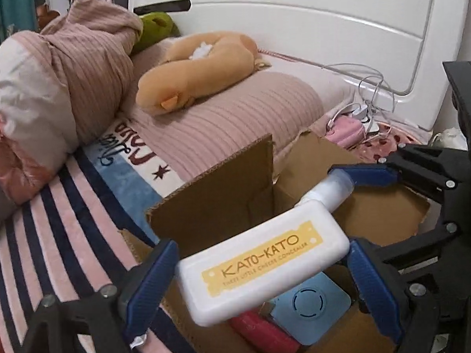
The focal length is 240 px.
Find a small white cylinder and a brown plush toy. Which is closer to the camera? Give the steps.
Small white cylinder: at (334, 187), depth ≈ 17.8 cm
Brown plush toy: at (204, 63), depth ≈ 46.0 cm
Depths: 17.8 < 46.0
Closer to the camera: small white cylinder
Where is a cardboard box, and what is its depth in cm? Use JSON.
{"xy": [369, 211], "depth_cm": 20.2}
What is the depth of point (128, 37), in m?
0.489
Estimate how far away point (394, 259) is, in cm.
11.2
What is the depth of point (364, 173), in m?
0.179
